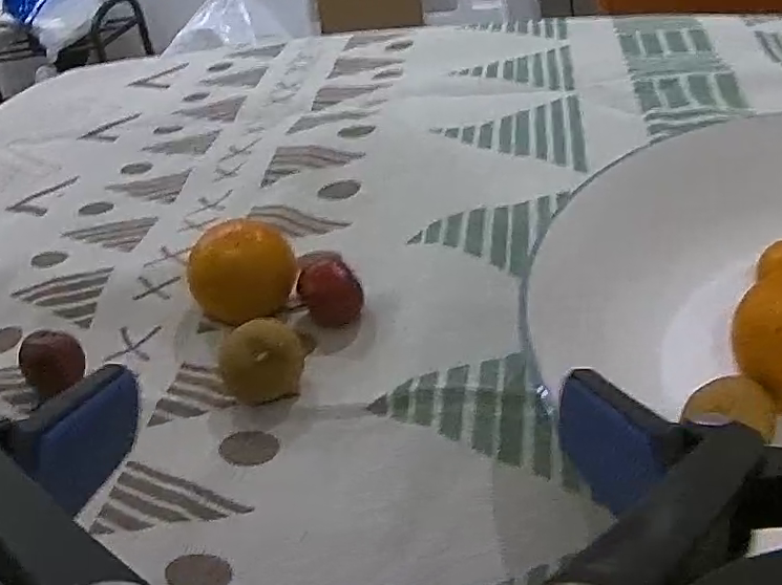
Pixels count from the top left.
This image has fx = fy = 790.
Which way, left or right, is the wrong direction to pan the camera to centre the white plate @ (638, 253)?
left
If this photo were rotated 180 degrees, would the white plate @ (638, 253) end up right of centre?
no
After rotating the photo 90 degrees clockwise, is the dark brown fruit @ (53, 361) lower or higher than the small red fruit @ (332, 289)?
higher
Does dragging the dark brown fruit @ (53, 361) leftward take it away from the middle of the image?
yes
